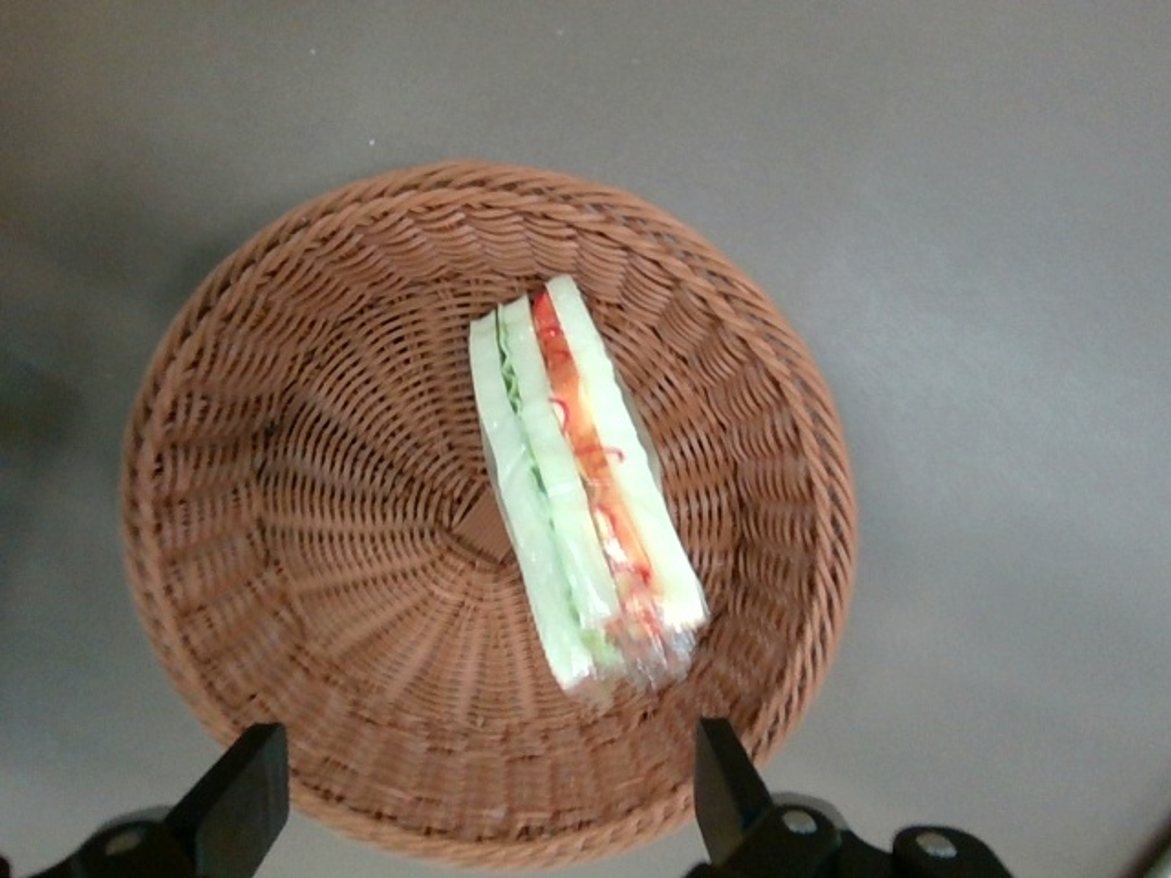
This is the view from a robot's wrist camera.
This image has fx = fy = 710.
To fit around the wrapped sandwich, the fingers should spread 5.1 cm.
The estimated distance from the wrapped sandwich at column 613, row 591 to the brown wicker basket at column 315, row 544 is 17.4 cm.
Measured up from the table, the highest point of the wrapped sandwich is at 13.2 cm.
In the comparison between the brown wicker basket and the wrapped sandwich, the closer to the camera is the wrapped sandwich.
